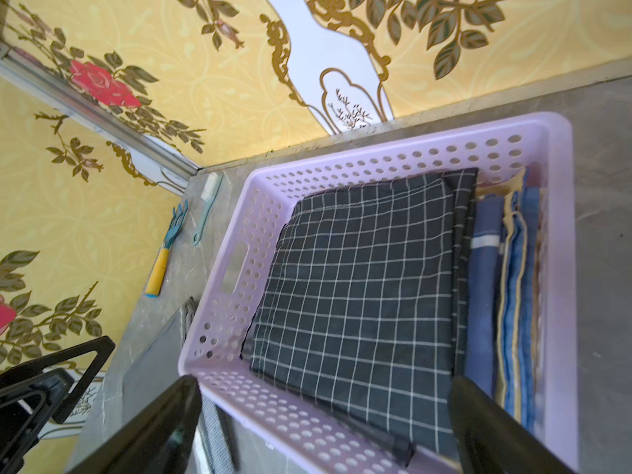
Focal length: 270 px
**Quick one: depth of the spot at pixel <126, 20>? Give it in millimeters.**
375 millimeters

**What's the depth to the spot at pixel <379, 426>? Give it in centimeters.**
20.7 centimeters

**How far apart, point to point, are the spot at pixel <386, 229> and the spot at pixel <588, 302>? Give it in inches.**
6.1 inches

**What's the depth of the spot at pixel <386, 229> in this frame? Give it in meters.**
0.260 meters

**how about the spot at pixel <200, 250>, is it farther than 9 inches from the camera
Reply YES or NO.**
YES

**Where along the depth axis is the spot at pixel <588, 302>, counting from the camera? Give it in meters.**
0.193 meters

